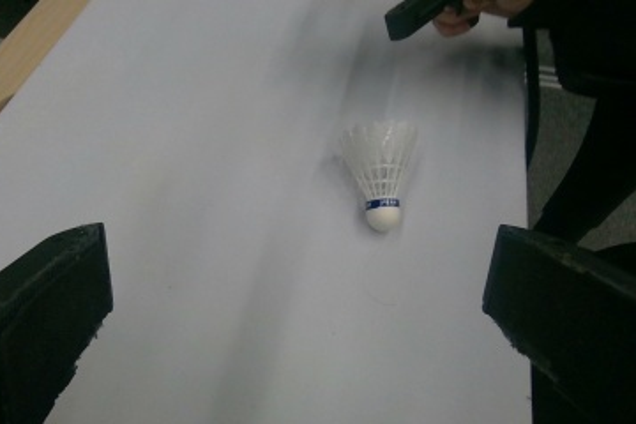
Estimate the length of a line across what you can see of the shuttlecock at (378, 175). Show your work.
Real size ≈ 8.3 cm
Edge pixels: (378, 122), (378, 232)
Size in the image = 232 - 122 = 110 px
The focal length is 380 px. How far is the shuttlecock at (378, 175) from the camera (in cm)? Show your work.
Distance = focal length × real size / size in the image = 380 × 8.3 / 110 = 28.7 cm
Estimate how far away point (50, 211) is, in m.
0.343
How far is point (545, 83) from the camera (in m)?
1.209
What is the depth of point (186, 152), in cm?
36.2
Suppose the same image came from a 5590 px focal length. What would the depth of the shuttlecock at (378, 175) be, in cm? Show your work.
Distance = focal length × real size / size in the image = 5590 × 8.3 / 110 = 421.8 cm
